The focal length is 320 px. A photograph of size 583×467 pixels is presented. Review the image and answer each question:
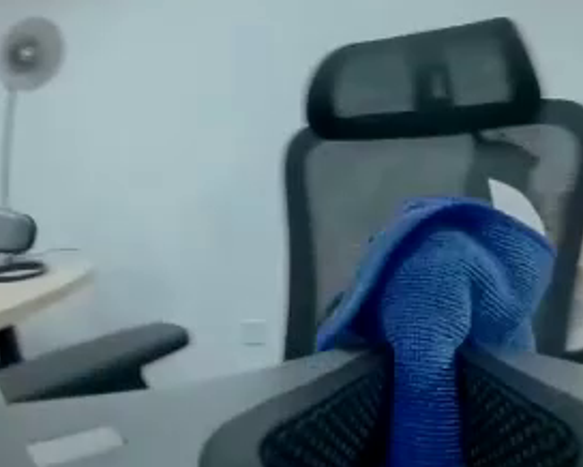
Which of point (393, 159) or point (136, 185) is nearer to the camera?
point (393, 159)

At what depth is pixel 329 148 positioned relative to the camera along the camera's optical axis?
1.633 feet

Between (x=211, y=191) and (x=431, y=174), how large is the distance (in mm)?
819

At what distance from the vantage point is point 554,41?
2.453 feet

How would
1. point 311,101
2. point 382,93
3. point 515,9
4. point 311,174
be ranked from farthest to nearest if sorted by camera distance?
1. point 515,9
2. point 311,174
3. point 311,101
4. point 382,93

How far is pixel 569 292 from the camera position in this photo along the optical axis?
0.285m

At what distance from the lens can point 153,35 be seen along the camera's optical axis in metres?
1.073

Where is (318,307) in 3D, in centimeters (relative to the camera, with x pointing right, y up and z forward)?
(3.7, -11.3, 51.0)

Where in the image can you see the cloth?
(425,356)

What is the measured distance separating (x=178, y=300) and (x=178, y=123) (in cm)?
56.7

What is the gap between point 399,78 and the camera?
38.8 centimetres

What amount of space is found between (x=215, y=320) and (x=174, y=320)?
5.83 inches

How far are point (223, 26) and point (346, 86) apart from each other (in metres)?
0.811

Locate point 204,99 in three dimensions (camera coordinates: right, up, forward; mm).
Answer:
(-298, 414, 1057)

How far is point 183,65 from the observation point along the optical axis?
3.479 feet

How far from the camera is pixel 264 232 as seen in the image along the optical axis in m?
1.069

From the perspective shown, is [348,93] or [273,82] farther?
[273,82]

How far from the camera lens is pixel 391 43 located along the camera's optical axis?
1.281ft
